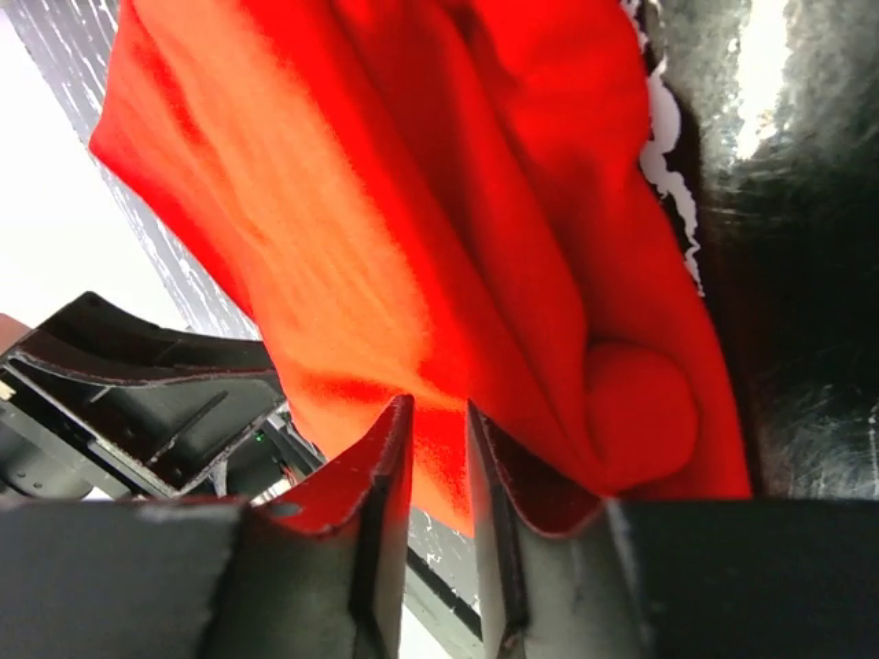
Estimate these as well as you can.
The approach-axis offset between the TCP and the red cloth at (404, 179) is 1 centimeter.
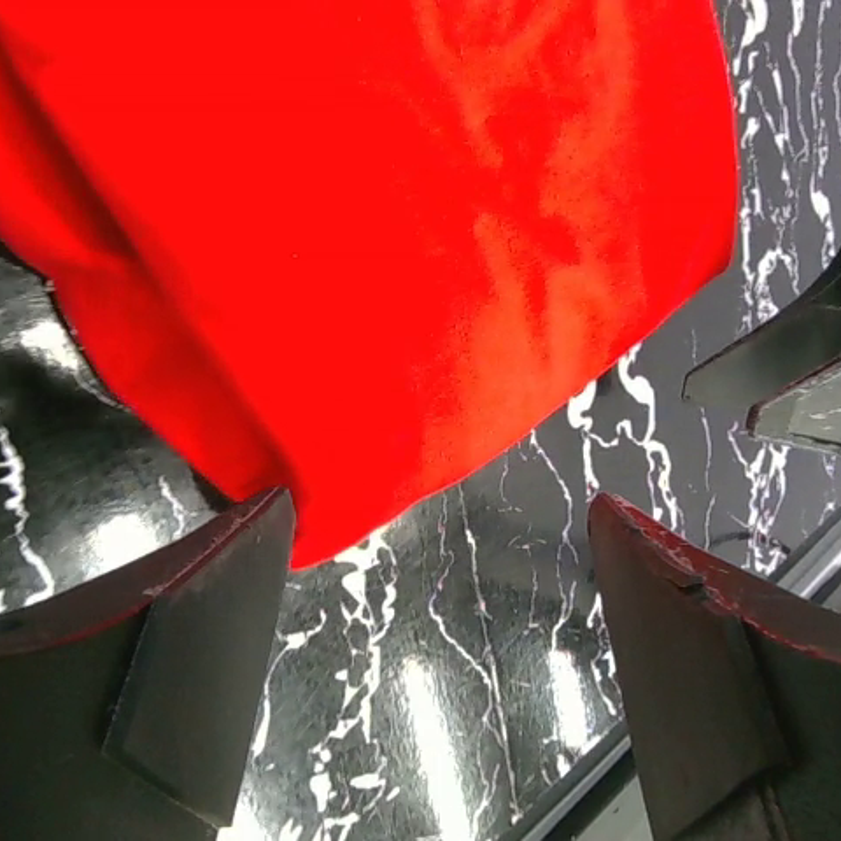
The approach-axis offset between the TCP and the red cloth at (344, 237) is 7 centimeters.
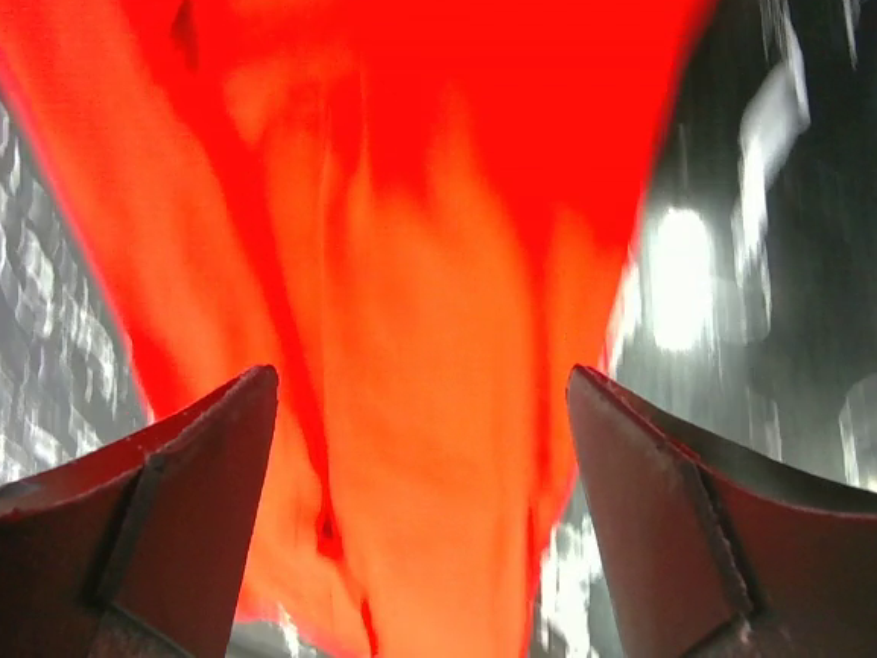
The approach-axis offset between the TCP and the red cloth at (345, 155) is 9 centimeters.
